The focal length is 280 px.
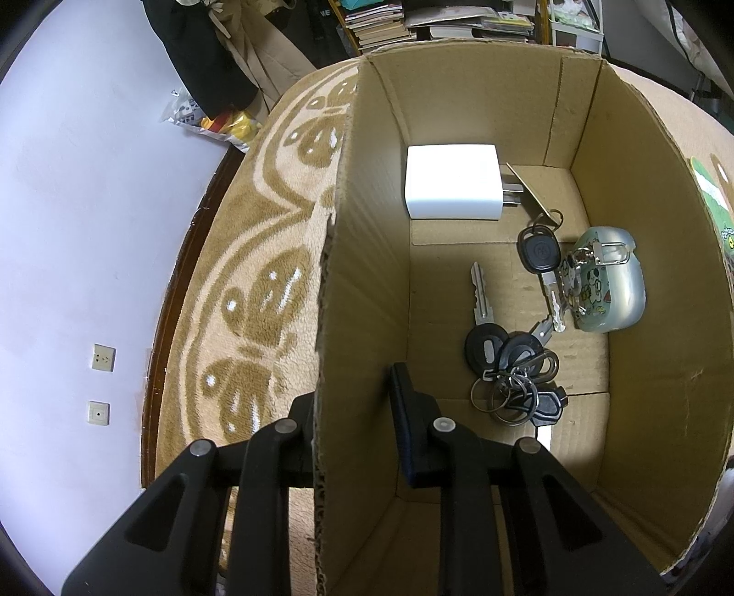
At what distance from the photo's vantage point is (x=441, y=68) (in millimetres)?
113

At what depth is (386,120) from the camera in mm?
134

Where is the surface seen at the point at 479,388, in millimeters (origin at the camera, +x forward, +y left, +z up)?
(152, -69, -52)

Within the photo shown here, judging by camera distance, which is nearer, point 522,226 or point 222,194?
point 522,226

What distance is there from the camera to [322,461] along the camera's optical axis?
0.213 ft

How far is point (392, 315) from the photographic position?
5.25 inches

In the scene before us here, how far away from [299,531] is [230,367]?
157 millimetres

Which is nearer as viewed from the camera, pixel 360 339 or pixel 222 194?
pixel 360 339

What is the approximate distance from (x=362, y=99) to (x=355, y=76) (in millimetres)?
311

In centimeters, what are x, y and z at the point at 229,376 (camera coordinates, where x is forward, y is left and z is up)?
(23.2, 12.2, -7.1)

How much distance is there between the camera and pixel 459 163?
16.2 cm

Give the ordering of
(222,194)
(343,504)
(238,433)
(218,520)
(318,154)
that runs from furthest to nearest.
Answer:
(222,194) → (318,154) → (238,433) → (343,504) → (218,520)

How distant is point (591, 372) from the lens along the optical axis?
5.06 inches

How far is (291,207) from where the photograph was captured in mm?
261

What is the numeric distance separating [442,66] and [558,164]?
0.12 metres

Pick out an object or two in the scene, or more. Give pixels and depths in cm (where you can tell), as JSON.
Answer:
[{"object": "pale green sticker-covered case", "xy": [610, 288]}, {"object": "single key", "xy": [480, 293], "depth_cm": 16.4}, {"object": "white charger", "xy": [452, 181], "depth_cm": 16.0}, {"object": "cardboard box", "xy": [358, 274], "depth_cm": 9.4}]

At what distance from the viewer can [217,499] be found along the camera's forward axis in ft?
0.17

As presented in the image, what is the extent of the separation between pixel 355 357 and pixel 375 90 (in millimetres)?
131
